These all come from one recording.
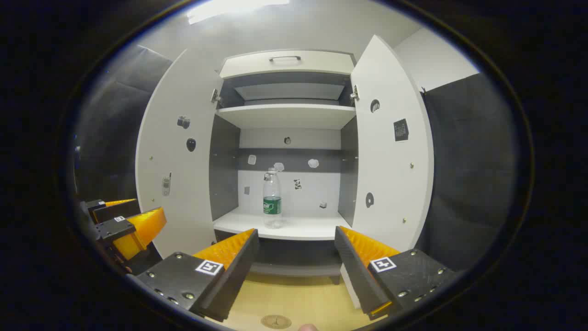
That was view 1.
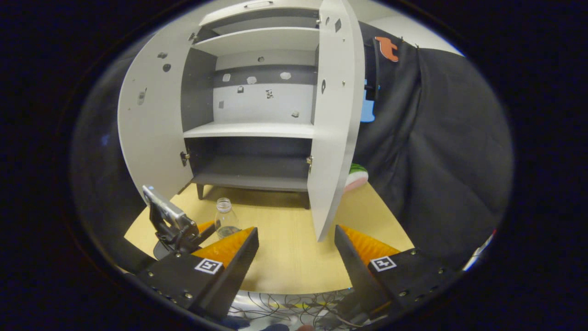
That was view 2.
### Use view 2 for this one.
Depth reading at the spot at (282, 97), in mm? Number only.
615

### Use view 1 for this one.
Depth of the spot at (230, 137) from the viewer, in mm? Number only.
589

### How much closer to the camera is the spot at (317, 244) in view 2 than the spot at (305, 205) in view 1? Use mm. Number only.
252

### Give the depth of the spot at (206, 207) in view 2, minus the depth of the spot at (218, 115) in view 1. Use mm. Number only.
112

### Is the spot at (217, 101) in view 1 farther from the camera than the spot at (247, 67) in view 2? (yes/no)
no

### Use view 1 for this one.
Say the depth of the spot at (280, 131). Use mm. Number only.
701

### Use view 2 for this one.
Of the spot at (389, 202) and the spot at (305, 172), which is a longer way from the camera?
spot at (389, 202)

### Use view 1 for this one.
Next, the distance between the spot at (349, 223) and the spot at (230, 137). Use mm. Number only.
632

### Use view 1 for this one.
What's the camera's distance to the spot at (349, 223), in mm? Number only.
485

